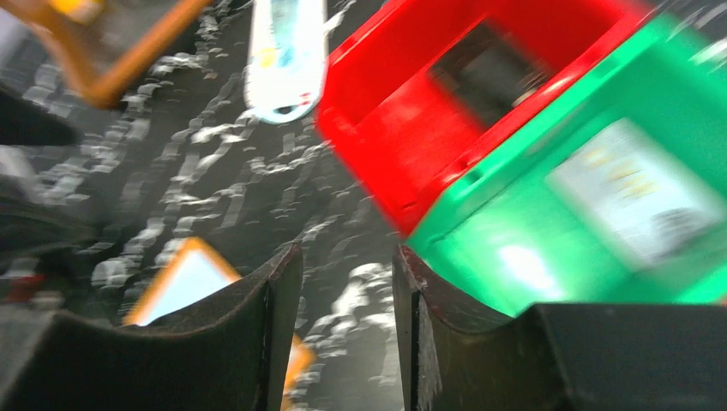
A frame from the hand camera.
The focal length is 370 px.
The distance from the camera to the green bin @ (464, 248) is 270 millimeters.
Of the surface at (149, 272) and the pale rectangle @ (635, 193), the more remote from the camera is the surface at (149, 272).
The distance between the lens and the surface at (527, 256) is 255 millimeters.
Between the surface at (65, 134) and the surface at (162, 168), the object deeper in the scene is the surface at (162, 168).
